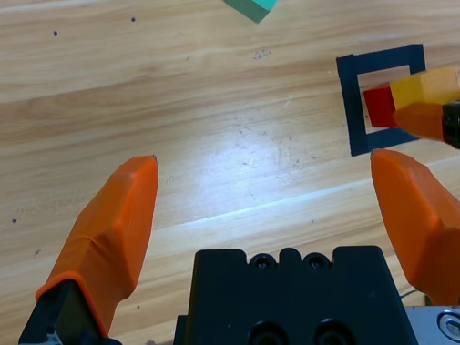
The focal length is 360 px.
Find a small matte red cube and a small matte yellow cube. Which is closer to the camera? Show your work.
Small matte red cube: at (378, 97), depth: about 35.3 cm
Small matte yellow cube: at (435, 86), depth: about 29.8 cm
Compare the depths: 29.8 < 35.3
Answer: small matte yellow cube
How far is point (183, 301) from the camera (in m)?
0.35
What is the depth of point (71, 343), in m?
0.07
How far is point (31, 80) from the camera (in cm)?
30.7
